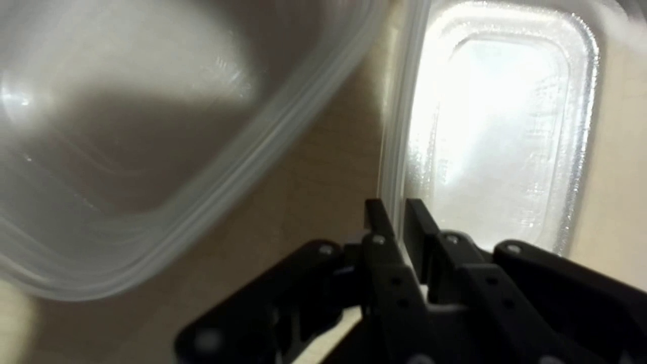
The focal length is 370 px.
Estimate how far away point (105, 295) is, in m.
0.223
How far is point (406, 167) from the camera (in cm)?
22.4
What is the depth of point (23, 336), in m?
0.224
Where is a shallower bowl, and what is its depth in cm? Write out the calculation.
Pixel: (501, 151)
Opposite edges: (396, 103), (592, 133)
Size in the image = √((592 - 396)² + (133 - 103)²) = 198 px
Actual size ≈ 12.5 cm
Depth = focal length × actual size / size in the image = 370 × 12.5 / 198 = 23.4 cm
